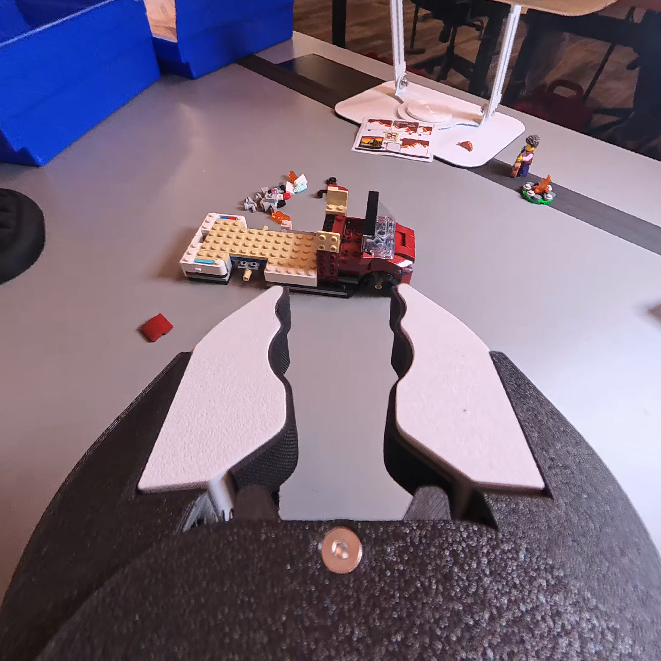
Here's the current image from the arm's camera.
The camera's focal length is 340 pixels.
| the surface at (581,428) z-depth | 8 inches |
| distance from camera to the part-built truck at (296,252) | 11 inches |
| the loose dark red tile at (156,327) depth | 10 inches |
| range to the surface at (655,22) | 39 inches |
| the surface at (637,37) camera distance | 42 inches |
